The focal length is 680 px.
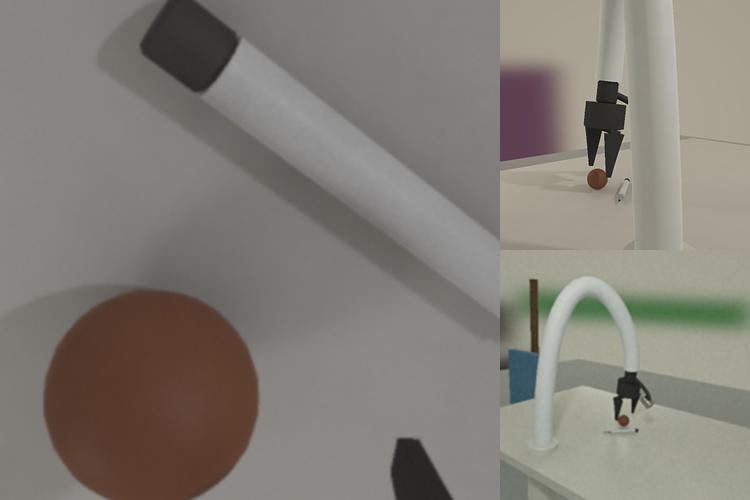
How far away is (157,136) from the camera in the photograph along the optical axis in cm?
12.6

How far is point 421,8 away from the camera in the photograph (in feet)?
0.368

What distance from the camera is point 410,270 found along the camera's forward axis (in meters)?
0.142

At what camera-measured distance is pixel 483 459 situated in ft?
0.574

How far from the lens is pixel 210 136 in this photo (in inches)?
4.94

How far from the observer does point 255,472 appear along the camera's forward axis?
0.181m

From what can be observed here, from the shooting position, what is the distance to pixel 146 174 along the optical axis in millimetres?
130
